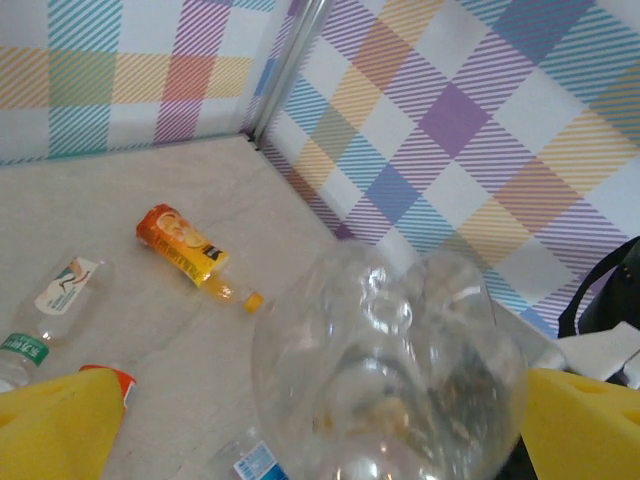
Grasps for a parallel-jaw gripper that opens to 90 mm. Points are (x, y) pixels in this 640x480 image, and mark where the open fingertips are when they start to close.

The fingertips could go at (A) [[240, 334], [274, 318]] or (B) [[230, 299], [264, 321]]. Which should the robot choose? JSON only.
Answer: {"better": "B", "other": "misses"}

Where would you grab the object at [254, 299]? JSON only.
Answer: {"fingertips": [[236, 301], [258, 317]]}

